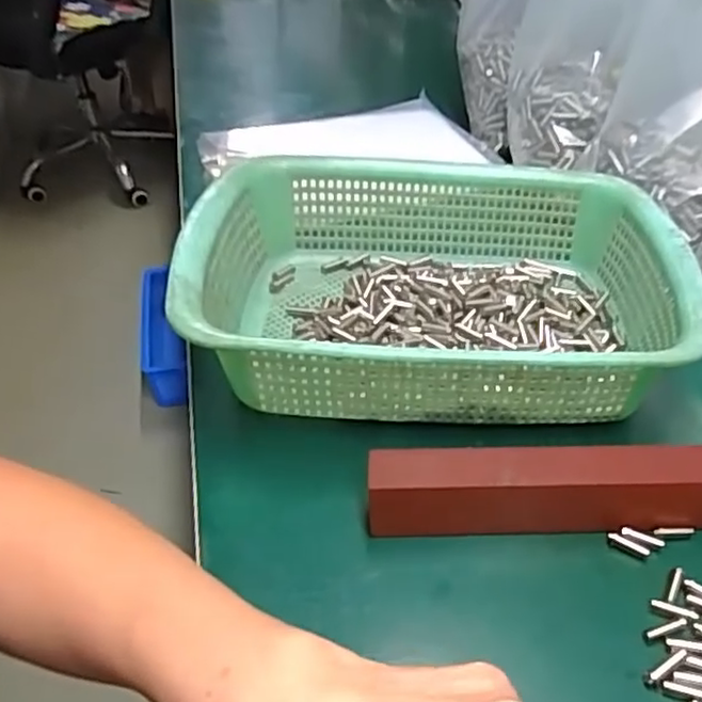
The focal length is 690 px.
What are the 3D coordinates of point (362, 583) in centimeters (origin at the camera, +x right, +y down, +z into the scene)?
(0.6, 11.2, 32.4)

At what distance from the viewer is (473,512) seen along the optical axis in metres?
0.330

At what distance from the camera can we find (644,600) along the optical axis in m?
0.301

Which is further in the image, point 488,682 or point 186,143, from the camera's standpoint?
point 186,143

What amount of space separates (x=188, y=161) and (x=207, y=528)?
0.479 meters

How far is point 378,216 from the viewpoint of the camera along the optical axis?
1.731 feet

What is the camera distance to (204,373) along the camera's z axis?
443 millimetres

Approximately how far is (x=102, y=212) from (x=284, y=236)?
6.689ft

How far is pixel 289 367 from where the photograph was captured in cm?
37.1

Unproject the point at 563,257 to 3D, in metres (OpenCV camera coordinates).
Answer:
(0.165, -0.070, 0.524)

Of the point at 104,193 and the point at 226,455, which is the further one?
the point at 104,193

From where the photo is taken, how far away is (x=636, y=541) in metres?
0.325

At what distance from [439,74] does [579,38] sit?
0.931m

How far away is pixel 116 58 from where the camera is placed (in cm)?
240.1

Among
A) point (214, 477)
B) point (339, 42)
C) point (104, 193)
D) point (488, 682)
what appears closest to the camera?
point (488, 682)

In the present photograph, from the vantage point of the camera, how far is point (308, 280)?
521 millimetres

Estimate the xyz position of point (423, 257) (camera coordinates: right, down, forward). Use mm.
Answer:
(58, -69, 536)

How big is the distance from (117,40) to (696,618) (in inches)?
96.72

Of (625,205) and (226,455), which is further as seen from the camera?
(625,205)

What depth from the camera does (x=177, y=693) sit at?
0.220 m

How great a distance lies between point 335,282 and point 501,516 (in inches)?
9.40

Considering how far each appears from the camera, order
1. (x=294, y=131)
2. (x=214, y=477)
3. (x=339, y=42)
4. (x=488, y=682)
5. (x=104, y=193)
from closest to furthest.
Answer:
(x=488, y=682) → (x=214, y=477) → (x=294, y=131) → (x=339, y=42) → (x=104, y=193)

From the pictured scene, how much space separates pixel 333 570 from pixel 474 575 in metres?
0.068
